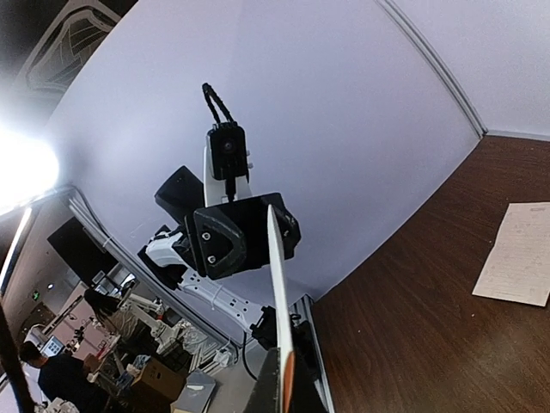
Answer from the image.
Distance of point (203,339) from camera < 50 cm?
no
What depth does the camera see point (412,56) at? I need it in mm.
669 mm
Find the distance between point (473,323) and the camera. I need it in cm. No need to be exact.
36 cm
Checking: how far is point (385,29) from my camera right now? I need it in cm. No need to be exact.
65 cm
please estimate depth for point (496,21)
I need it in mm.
384 mm
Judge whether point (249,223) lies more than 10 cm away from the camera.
yes
